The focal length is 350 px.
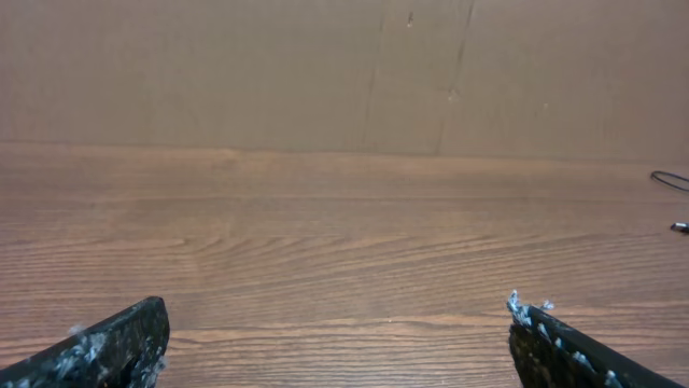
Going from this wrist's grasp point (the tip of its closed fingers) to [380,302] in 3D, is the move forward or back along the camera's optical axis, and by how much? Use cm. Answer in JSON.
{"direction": "forward", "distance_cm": 23.2}

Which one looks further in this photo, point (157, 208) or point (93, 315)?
point (157, 208)

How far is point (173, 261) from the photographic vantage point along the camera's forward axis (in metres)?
0.347

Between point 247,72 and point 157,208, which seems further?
point 247,72

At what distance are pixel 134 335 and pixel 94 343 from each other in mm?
12

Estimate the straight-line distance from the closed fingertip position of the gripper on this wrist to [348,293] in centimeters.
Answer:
24.5

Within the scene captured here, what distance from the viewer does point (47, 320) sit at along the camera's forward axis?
0.904ft

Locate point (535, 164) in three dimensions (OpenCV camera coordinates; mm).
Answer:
(368, -59, 674)

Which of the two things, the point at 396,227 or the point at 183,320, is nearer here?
the point at 183,320

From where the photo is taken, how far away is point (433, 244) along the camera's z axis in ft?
1.366

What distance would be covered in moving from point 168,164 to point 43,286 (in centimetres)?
25.2

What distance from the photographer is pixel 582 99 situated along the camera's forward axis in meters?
0.659

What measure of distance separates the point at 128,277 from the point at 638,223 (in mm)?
662

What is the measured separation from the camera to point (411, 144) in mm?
649

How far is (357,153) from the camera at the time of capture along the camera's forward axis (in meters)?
0.629

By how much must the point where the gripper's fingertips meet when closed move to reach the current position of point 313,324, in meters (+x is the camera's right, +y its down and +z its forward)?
(-0.026, 0.077, 0.203)

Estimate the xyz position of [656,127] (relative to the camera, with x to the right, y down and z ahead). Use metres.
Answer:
(0.641, -0.138, 0.714)

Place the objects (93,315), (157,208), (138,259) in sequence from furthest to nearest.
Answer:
(157,208) > (138,259) > (93,315)

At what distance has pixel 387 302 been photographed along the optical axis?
0.328 metres

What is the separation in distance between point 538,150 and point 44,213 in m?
0.797

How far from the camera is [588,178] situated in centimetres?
64.2

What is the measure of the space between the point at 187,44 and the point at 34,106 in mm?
248

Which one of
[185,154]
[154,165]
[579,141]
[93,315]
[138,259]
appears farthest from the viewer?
[579,141]

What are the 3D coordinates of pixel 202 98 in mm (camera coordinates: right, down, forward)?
(-226, -152, 553)

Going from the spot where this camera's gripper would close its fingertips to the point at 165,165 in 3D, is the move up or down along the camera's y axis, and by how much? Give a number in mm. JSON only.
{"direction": "up", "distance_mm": 77}

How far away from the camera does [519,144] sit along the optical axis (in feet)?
2.248

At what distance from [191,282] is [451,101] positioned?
1.674 ft
